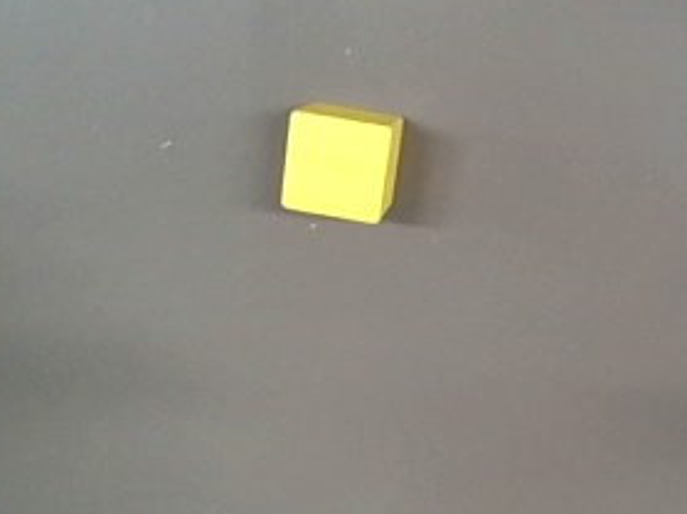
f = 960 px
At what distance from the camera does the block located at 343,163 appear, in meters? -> Around 0.465 meters.
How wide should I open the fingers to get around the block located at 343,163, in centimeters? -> Best guess: 5.5 centimeters.
